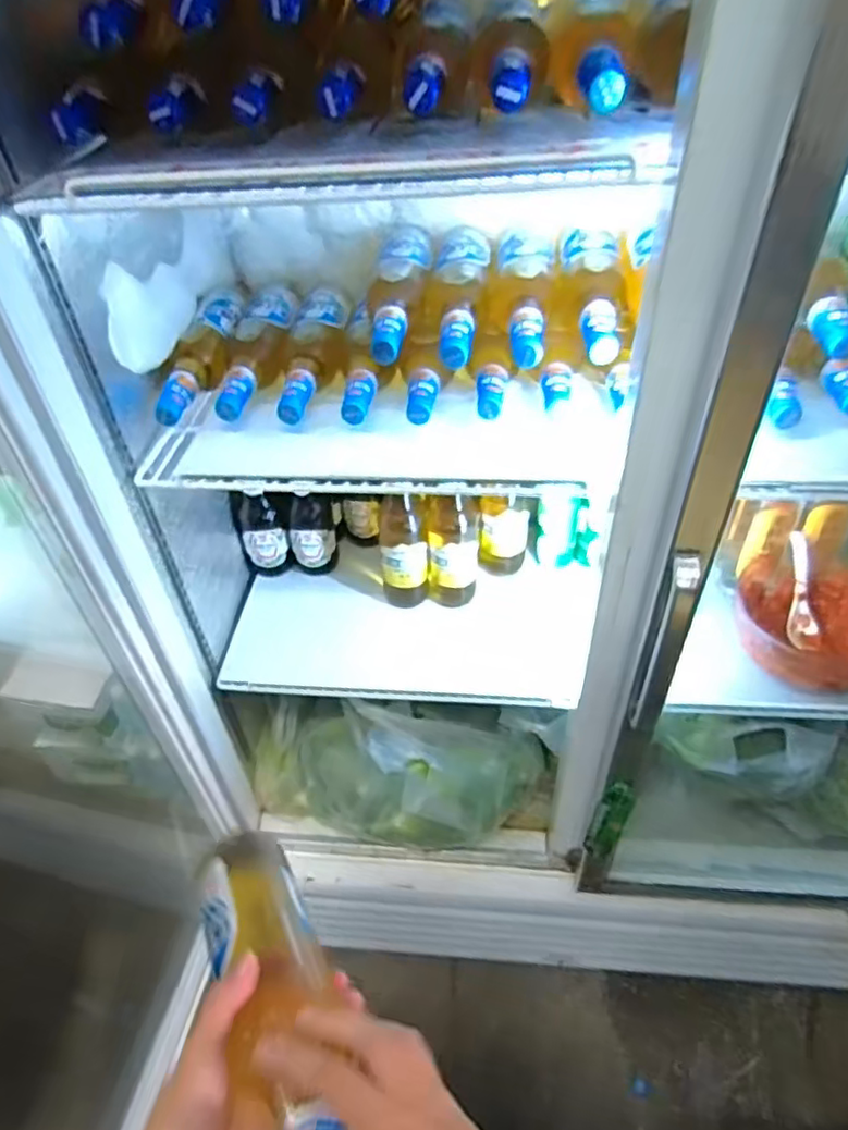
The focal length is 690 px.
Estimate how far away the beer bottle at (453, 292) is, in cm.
76.9
